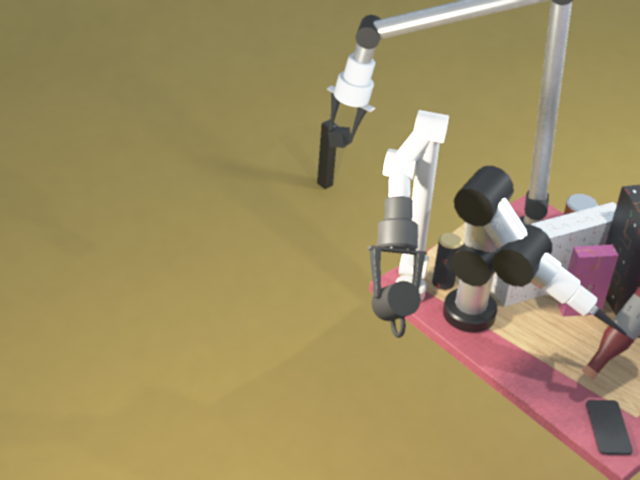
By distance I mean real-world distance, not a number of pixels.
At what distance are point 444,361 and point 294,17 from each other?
6.597 ft

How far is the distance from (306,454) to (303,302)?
58.7 centimetres

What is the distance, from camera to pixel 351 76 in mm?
2648

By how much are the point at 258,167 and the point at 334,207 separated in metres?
0.33

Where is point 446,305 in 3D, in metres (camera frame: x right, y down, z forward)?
(0.280, 0.145, 2.572)

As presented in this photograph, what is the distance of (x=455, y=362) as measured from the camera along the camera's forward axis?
11.044 feet

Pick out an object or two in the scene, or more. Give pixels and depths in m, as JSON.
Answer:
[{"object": "can", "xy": [444, 262], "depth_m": 2.604}, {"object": "box", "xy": [591, 273], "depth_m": 2.541}]

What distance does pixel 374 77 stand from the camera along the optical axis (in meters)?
4.53

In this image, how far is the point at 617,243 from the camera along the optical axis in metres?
2.58

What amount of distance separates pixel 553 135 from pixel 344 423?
3.334ft

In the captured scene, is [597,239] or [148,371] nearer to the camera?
[597,239]

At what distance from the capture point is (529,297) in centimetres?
264.9

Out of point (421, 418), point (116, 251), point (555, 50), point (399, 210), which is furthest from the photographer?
point (116, 251)

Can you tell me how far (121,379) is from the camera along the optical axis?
10.612 ft

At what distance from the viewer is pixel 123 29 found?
468.5cm

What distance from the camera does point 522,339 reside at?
2.55 m

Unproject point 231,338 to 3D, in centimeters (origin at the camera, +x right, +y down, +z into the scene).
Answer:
(-25.8, 28.7, 338.4)

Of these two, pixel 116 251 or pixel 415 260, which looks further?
pixel 116 251
